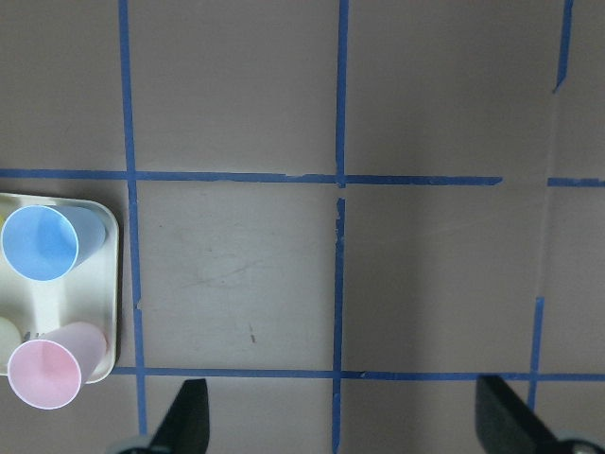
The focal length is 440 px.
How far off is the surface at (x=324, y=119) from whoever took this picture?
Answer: 48.8 centimetres
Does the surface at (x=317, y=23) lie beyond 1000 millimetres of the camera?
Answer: no
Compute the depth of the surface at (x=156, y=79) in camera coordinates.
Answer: 47.9 centimetres
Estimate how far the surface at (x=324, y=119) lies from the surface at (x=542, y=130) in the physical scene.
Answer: 24.2 centimetres
